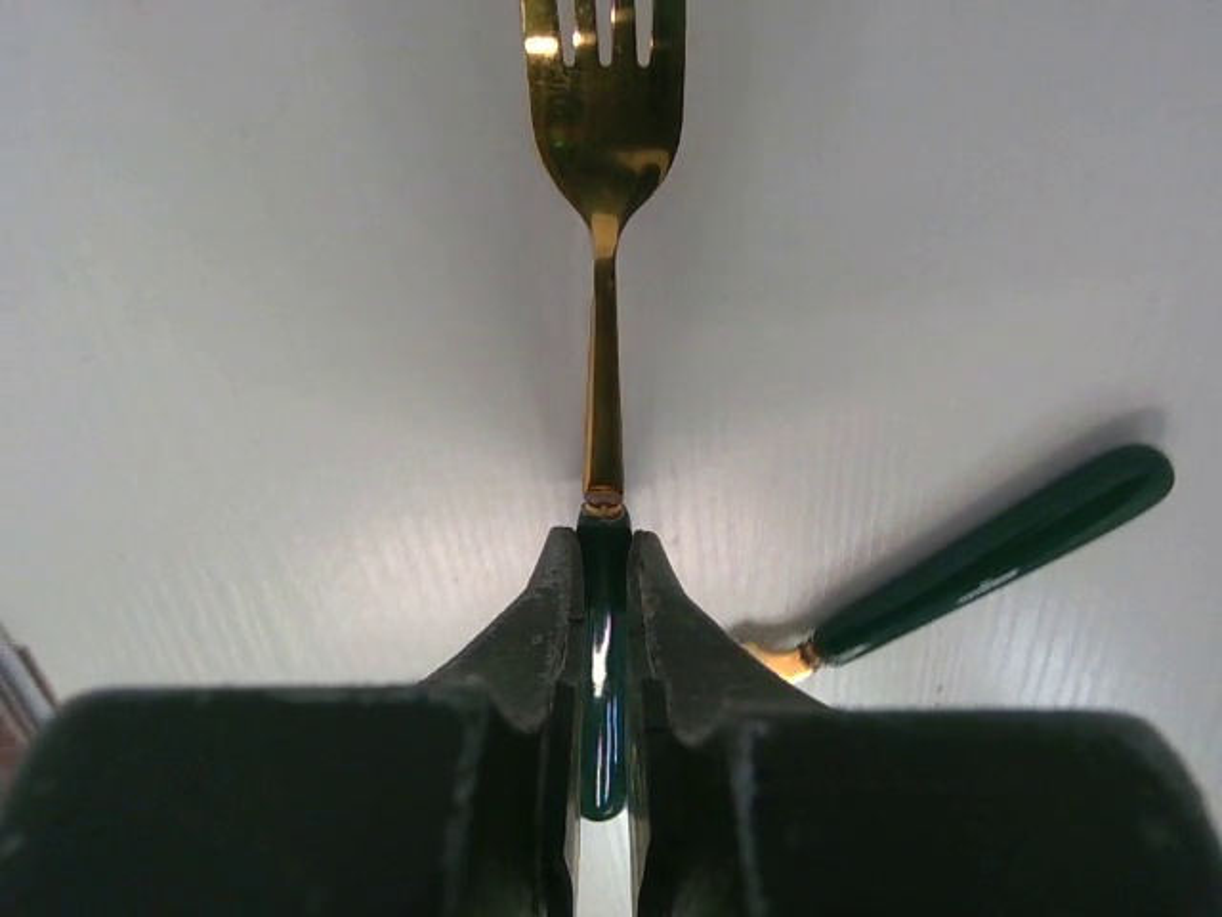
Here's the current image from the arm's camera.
If the camera pans right, will the dark green handle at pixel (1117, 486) drift toward the middle of the frame?
yes
Where, right or left, would the dark green handle be in a left-right mirrored copy of the picture?
left
